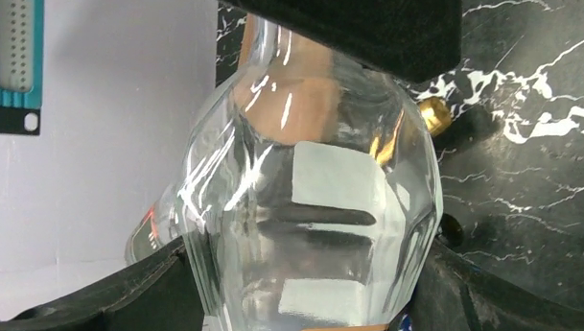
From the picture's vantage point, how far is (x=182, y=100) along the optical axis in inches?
26.57

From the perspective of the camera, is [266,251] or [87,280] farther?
[87,280]

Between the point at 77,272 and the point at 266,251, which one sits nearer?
the point at 266,251

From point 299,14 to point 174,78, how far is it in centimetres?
63.6

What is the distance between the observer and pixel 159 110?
0.654 m

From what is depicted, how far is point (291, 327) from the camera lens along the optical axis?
0.354ft

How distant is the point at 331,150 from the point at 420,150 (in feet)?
0.076

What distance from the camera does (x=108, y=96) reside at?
1.991ft

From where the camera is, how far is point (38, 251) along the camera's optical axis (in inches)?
22.30

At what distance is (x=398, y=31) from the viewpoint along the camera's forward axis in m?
0.076

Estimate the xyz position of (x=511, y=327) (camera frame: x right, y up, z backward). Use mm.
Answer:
(33, -24, -60)

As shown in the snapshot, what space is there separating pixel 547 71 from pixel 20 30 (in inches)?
14.16

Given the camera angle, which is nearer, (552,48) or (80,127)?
(552,48)

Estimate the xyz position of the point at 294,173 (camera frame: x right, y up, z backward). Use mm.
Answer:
(1, -2, -89)

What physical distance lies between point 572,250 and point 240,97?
0.954ft

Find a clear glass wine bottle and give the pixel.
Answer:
(316, 226)

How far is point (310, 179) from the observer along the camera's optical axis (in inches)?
3.52

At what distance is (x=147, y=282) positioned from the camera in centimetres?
9.0
